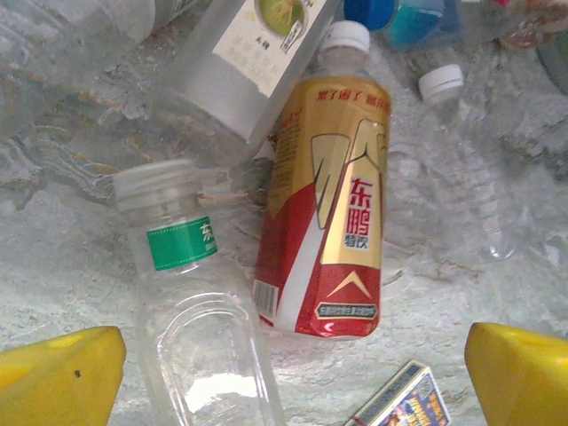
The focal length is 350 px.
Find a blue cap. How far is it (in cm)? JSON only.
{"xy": [375, 13], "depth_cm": 22.4}
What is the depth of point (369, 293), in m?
0.185
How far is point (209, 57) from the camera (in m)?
0.156
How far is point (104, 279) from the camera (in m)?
0.187
